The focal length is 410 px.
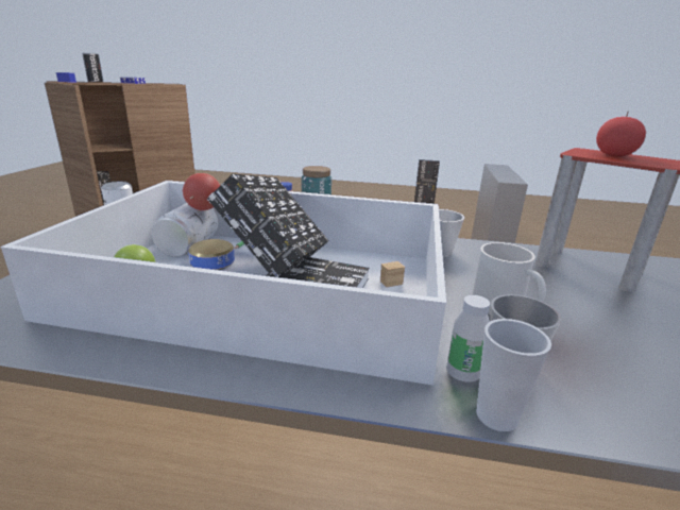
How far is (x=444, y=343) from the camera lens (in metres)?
0.600

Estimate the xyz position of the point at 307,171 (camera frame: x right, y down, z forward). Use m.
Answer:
(-0.073, -0.187, 0.923)

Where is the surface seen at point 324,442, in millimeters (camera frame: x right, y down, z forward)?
(-57, 688, 1508)

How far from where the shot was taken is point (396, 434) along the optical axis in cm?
45.9

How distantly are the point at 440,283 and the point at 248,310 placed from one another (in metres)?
0.247

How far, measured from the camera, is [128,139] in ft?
6.911

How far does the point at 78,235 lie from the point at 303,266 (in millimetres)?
380

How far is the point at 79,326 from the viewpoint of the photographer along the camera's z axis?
1.960 ft

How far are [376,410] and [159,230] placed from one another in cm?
56.3

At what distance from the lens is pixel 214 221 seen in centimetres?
88.7

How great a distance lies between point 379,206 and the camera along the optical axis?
846 mm

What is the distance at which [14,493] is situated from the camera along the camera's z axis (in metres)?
1.287

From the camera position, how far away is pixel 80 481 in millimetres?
1331

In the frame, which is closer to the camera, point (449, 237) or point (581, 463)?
point (581, 463)

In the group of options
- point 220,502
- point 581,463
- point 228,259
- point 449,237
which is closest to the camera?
point 581,463

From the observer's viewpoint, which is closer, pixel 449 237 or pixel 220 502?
pixel 449 237

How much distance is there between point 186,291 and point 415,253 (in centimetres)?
49.5

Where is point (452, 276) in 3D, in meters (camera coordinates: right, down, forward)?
(0.219, 0.043, 0.803)

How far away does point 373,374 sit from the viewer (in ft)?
1.738

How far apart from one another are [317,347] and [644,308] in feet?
1.935

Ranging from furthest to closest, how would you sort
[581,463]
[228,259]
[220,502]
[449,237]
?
[220,502] > [449,237] > [228,259] > [581,463]

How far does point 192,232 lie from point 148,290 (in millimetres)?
284
